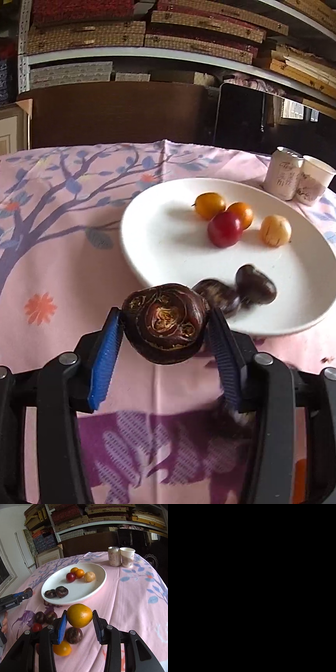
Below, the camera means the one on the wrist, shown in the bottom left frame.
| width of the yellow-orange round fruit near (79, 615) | 1.4 inches |
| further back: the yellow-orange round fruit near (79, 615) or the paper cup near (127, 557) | the paper cup |
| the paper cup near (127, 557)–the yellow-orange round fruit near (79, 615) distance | 12.7 inches |
